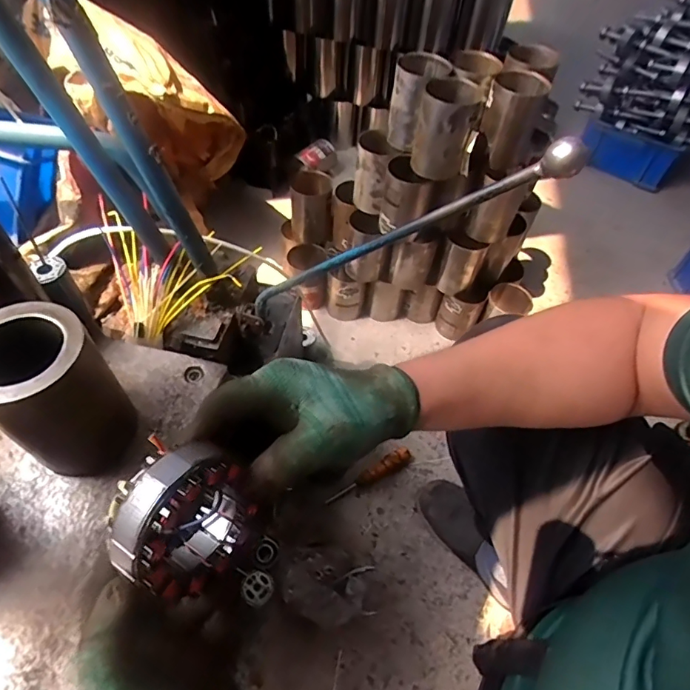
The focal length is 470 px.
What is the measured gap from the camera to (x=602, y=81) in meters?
1.376

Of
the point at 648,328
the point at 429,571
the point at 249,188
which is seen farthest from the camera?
the point at 249,188

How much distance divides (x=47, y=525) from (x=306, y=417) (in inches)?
10.43

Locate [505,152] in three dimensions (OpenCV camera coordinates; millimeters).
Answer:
(273, -329, 800)

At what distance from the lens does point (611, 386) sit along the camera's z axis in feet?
1.234

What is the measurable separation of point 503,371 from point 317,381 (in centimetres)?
15.6

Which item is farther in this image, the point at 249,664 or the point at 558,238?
the point at 558,238

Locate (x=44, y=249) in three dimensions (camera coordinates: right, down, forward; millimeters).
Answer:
(-399, -126, 622)

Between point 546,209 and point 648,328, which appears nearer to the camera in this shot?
point 648,328

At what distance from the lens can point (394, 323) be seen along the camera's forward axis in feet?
3.586

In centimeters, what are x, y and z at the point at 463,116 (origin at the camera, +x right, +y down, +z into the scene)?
(17.7, -34.3, 70.4)

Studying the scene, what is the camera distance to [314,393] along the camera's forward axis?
30.3cm

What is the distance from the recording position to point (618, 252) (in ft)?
4.091

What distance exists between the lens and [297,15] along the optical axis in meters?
1.328

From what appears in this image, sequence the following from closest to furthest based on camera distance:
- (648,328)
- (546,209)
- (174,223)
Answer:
1. (648,328)
2. (174,223)
3. (546,209)

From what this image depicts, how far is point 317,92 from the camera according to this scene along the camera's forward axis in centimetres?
144.5

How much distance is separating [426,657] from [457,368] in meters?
0.589

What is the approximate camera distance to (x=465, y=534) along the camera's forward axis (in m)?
0.767

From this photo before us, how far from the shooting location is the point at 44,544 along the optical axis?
1.253 feet

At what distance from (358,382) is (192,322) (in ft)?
1.204

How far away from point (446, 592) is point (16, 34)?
2.926ft

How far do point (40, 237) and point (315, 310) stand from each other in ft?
2.012

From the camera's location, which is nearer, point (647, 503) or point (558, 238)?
point (647, 503)
